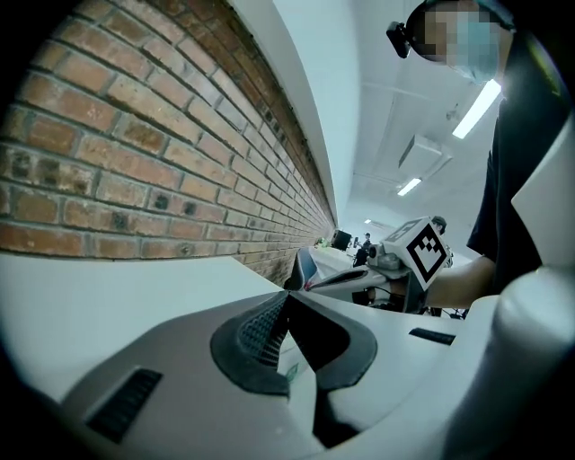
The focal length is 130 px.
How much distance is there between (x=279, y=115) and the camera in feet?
1.608

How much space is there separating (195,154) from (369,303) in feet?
1.498

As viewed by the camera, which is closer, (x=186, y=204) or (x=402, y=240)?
(x=402, y=240)

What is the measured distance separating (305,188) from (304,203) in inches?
5.59

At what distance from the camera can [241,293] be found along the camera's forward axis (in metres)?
0.332

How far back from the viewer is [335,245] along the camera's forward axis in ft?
10.859

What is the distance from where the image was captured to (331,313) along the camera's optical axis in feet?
0.214

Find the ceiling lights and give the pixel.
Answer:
(476, 108)

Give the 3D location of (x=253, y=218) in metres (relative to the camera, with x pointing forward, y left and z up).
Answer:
(0.593, 0.153, 0.033)

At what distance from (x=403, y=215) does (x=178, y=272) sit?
18.111 feet

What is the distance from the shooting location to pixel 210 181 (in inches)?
13.80

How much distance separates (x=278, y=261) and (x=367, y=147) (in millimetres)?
3135

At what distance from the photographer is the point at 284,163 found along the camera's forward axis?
0.659 meters

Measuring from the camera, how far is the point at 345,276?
198mm

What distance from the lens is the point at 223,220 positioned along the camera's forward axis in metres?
0.441

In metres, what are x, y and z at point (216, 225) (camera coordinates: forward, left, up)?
(0.424, 0.238, 0.000)

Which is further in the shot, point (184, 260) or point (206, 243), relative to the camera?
point (206, 243)

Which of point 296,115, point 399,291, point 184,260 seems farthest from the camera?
point 296,115
